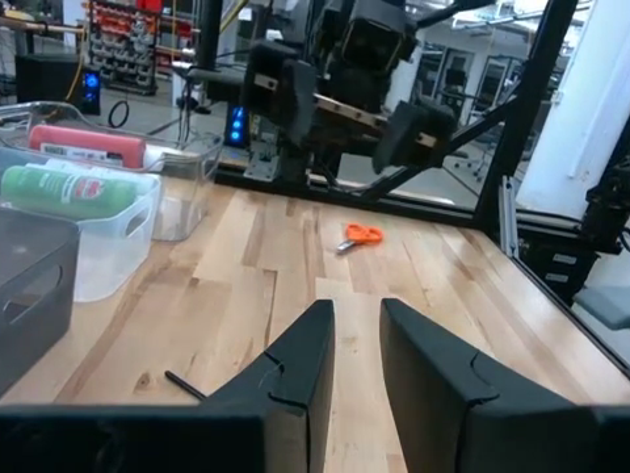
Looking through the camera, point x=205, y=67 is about 1.09 m away.
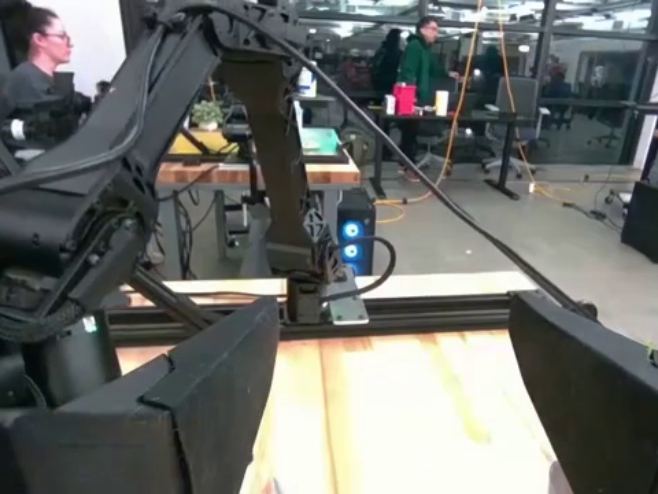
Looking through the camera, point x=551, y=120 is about 4.69 m away.
